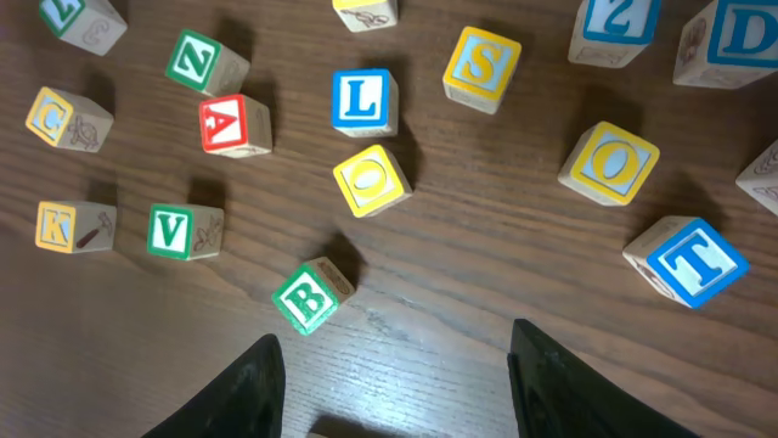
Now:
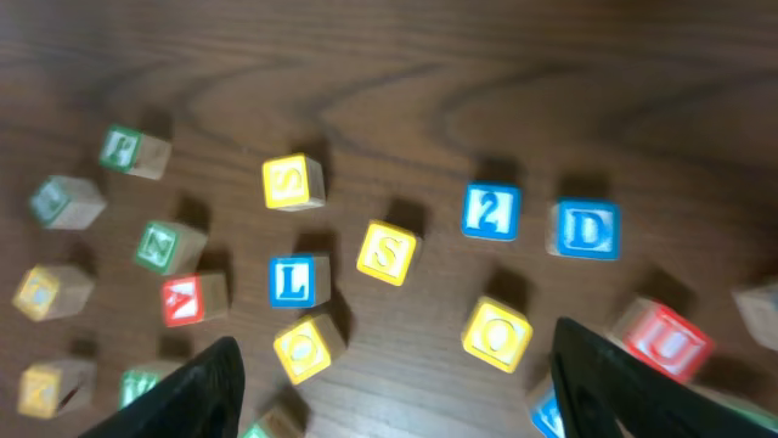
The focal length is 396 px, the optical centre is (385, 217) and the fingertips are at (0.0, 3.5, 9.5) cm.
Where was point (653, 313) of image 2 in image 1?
out of view
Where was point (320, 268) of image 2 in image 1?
[392, 90]
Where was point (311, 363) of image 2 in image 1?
[379, 192]
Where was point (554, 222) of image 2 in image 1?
[700, 28]
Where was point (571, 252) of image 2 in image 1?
[722, 61]
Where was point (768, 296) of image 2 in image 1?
out of view
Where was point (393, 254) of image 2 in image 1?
[490, 64]
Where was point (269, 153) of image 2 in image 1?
out of view
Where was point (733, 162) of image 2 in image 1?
out of view
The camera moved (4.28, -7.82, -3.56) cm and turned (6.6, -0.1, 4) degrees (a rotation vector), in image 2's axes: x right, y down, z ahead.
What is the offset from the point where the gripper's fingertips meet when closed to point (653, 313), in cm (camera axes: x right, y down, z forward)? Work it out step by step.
Same point in image 1: out of view, so can't triangulate
Depth ≈ 20.3 cm
Right of the camera ≈ 13.9 cm
Down from the camera ≈ 5.0 cm
From the fingertips = (right, down, depth) − fingertips = (13.9, 5.0, 20.3) − (0.0, 3.5, 9.5) = (13.9, 1.5, 10.8) cm
Between the fingers? no
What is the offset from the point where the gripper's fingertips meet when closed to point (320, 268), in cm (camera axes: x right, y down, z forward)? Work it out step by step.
Same point in image 1: (392, 90)
Lens distortion: small
Corrected for the turn = (392, 90) rotated by (-6.6, 0.1, -4) degrees = (385, 138)
Disparity in y = 138 − 268 = -130 px
Pixels from centre = 138 − 217 = -79 px
Depth = (focal length × move down − pixels from centre × move ahead) / disparity = (396 × (-7.82) − (-79) × (-3.56)) / (-130) = (-3096.72 − 281.24) / (-130) = -3377.96 / (-130) = 26.0 cm
Right of the camera = (x − centre x) × depth / focal length = (320 − 385) × 26.0 / 396 = -4.3 cm
Down from the camera = (y − centre y) × depth / focal length = (268 − 217) × 26.0 / 396 = 3.3 cm
From the fingertips = (right, down, depth) − fingertips = (-4.3, 3.3, 26.0) − (0.0, 3.5, 9.5) = (-4.3, -0.2, 16.5) cm
Between the fingers? no
